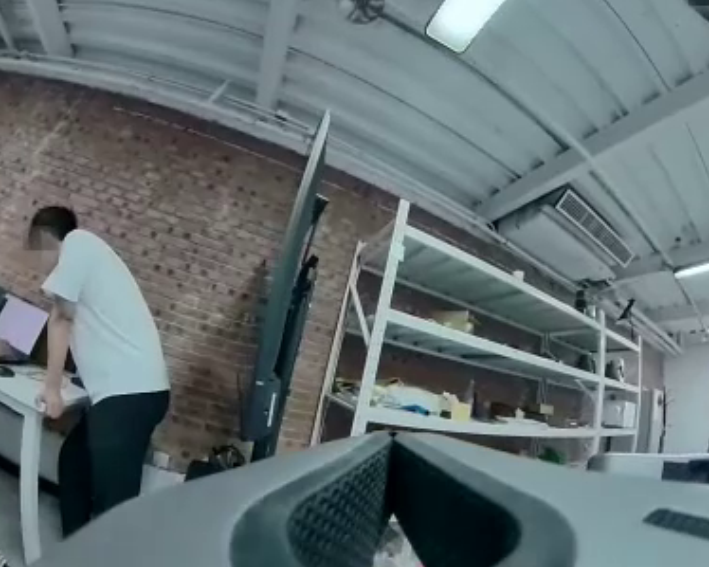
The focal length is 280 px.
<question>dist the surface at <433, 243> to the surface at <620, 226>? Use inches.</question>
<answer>89.4 in</answer>
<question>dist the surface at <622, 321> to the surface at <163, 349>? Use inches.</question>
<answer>165.8 in</answer>
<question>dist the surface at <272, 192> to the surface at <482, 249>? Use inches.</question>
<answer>70.6 in</answer>
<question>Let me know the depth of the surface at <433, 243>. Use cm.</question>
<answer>136.7 cm</answer>
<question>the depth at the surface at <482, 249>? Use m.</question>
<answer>2.383 m</answer>
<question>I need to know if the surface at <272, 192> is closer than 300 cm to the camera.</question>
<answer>yes</answer>
